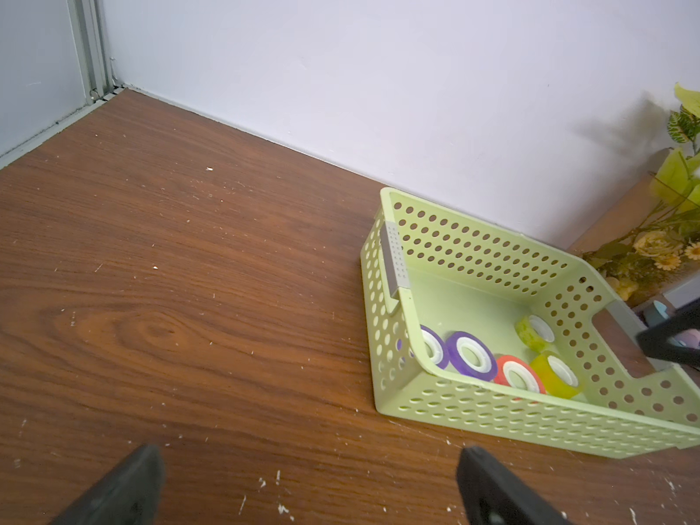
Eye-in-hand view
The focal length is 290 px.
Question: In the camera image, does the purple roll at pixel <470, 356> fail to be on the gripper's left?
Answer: yes

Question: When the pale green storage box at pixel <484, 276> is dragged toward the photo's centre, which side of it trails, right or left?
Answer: right

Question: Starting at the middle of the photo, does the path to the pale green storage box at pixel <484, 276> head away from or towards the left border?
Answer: away from

